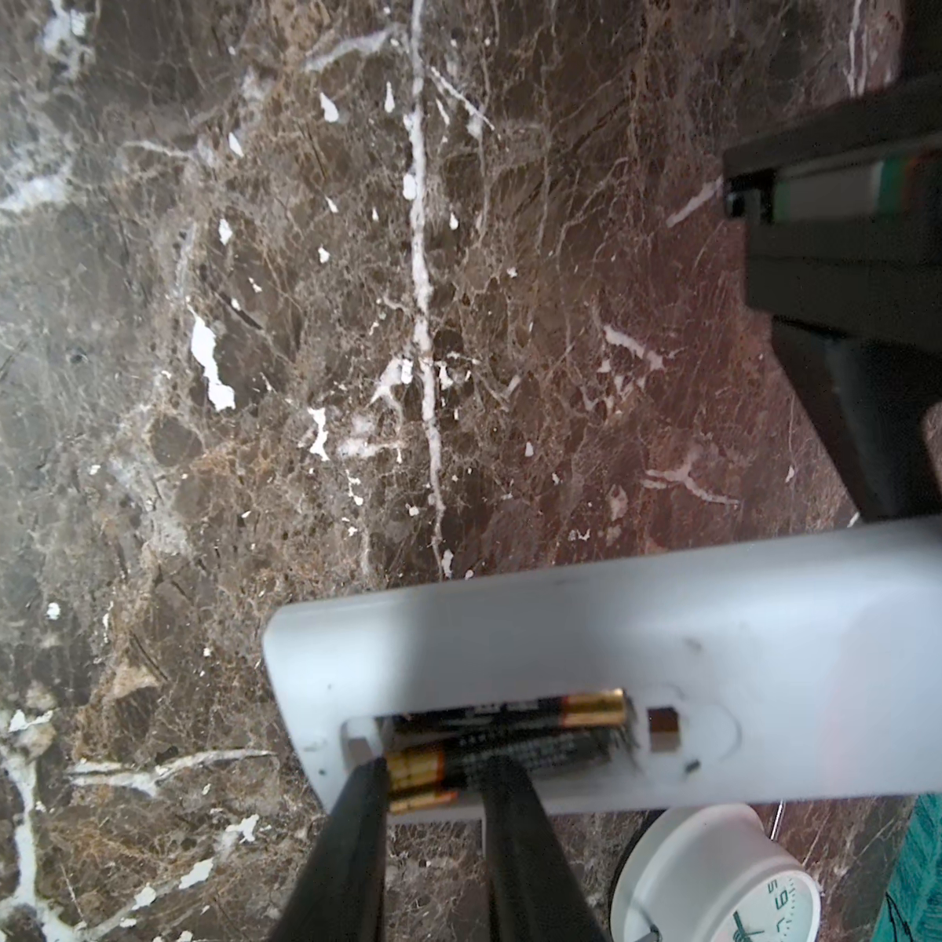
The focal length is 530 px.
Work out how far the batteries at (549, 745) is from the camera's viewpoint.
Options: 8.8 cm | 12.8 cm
8.8 cm
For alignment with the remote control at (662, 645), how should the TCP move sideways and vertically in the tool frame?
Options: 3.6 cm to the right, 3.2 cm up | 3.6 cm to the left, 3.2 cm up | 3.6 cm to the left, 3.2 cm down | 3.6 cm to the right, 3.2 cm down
3.6 cm to the right, 3.2 cm up
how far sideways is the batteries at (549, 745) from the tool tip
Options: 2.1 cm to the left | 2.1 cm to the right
2.1 cm to the right
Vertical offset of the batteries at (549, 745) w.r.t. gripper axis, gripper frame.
1.2 cm up.
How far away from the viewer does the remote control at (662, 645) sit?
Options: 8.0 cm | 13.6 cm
8.0 cm
